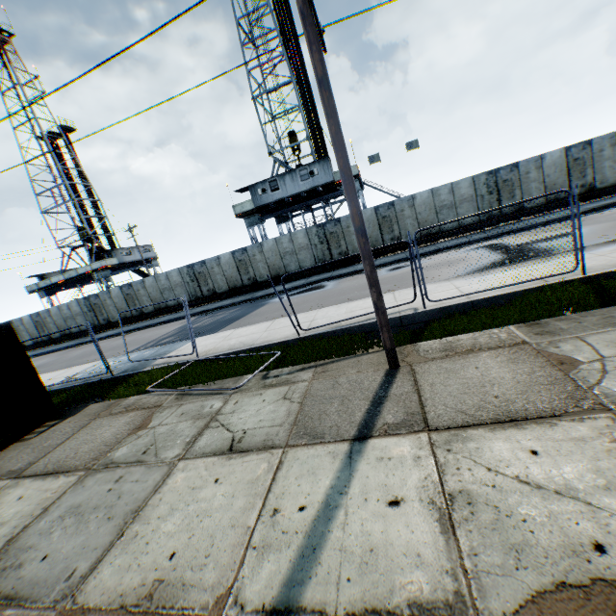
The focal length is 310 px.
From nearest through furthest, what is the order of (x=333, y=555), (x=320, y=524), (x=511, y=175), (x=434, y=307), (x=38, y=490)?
(x=333, y=555) < (x=320, y=524) < (x=38, y=490) < (x=434, y=307) < (x=511, y=175)

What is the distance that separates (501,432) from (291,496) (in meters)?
2.63

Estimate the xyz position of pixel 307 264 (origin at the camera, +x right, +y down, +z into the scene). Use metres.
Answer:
(-0.04, -3.22, 22.67)

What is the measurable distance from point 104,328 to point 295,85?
2778 centimetres

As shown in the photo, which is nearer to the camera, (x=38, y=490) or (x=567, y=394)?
(x=567, y=394)

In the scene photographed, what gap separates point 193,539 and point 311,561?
149cm

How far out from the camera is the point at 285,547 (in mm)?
3096

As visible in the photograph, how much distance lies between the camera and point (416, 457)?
3697 mm

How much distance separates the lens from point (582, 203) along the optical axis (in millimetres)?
18188

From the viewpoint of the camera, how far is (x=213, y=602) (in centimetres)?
279

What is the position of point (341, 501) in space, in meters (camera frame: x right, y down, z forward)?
(0.37, 2.15, 3.41)

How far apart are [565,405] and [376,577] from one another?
3049 mm

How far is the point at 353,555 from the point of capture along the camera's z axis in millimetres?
2822

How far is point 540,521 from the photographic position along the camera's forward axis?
2.64m

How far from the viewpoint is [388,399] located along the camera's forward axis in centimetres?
500

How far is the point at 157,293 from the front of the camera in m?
25.9

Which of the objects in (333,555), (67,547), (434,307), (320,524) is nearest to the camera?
(333,555)

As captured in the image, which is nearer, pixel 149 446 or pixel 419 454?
pixel 419 454

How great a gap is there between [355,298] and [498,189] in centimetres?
1334

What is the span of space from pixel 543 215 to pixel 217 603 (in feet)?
75.6

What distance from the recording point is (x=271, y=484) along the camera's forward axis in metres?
3.96

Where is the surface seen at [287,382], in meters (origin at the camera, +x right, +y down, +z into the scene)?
(-0.45, 1.62, 6.71)

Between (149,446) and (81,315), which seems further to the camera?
(81,315)
